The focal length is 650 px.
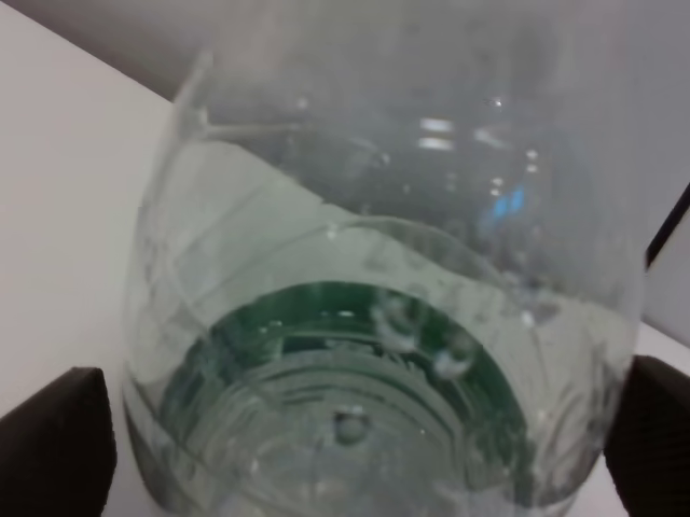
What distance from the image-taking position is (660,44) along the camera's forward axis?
0.192 metres

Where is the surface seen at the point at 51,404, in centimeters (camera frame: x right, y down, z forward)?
(-4.4, 2.2, 10.0)

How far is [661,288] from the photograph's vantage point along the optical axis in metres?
0.232

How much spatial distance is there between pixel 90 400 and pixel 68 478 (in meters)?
0.014

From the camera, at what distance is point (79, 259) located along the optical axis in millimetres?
208

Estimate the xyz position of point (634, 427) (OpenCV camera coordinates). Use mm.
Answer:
(43, 26, 100)

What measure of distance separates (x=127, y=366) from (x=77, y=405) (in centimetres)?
8.8

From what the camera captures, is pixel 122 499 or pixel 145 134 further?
pixel 145 134

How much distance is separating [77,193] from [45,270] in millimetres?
38

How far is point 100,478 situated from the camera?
0.102 m

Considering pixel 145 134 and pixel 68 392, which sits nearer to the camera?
pixel 68 392

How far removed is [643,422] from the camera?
0.098 meters

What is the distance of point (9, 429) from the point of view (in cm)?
9.4

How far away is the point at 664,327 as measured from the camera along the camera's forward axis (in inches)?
9.47

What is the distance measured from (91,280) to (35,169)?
0.055m

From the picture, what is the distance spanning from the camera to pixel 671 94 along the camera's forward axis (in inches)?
7.76

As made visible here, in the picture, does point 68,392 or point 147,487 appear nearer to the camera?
point 68,392

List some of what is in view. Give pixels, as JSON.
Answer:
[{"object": "clear bottle", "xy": [376, 269]}]
